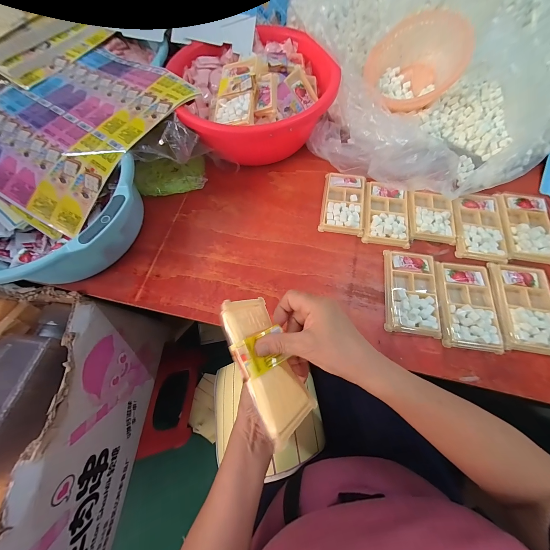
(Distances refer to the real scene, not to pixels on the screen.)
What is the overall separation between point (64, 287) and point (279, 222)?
39.1cm

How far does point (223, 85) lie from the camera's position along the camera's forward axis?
406 mm

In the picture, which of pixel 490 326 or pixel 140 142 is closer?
pixel 490 326

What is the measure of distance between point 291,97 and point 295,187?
0.15 m

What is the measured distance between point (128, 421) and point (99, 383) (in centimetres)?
15.4

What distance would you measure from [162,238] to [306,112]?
0.35 meters

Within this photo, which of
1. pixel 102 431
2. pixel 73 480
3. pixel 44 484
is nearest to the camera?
pixel 44 484

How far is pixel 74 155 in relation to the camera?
0.36 metres

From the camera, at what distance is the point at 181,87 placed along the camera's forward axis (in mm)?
406

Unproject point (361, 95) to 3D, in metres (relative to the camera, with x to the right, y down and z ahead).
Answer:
(0.153, -0.315, 0.408)

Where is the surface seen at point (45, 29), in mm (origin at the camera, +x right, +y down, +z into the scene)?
(-457, -489, 462)

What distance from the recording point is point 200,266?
0.41 m

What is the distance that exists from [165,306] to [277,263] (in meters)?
0.20

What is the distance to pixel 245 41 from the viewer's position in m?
0.47

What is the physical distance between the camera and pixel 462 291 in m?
0.37

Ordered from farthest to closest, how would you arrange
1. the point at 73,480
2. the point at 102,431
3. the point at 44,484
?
1. the point at 102,431
2. the point at 73,480
3. the point at 44,484

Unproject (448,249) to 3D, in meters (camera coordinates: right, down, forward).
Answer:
(0.301, -0.044, 0.402)

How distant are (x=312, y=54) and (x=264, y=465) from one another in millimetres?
697

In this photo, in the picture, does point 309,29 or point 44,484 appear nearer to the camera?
point 44,484

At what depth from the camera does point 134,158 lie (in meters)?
0.37

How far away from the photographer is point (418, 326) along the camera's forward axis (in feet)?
1.14

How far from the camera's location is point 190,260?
0.41 metres
